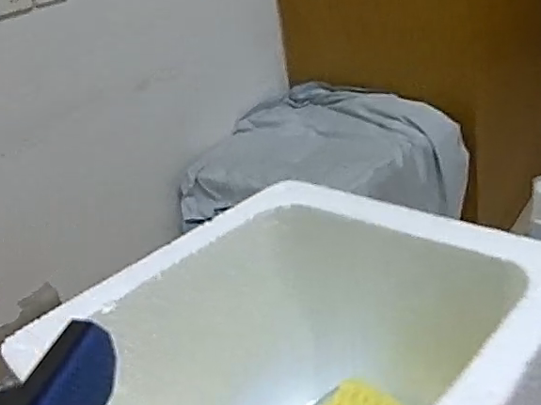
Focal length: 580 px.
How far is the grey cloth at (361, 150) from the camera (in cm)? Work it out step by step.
True size ~ 66.8 cm
Opposite edges: (200, 157), (465, 146)
Size in pixels = sqrt((465 - 200)**2 + (157 - 146)**2) = 265 px
Depth = focal length * true size / size in pixels = 580 * 66.8 / 265 = 146.2 cm
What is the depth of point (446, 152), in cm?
141.1
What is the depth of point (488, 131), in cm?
156.6
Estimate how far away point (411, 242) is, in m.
0.250
